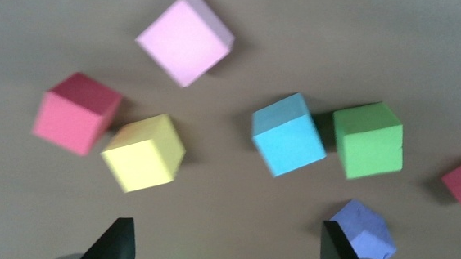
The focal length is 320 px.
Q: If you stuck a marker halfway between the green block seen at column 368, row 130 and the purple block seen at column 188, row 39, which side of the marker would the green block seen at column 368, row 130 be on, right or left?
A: right
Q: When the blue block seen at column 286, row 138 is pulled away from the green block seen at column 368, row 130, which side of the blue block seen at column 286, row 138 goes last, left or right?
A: right
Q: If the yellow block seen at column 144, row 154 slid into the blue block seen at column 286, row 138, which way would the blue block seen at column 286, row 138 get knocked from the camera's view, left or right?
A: right
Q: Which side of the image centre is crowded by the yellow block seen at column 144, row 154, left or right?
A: left
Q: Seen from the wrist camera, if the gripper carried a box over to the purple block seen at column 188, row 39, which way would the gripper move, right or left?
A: left
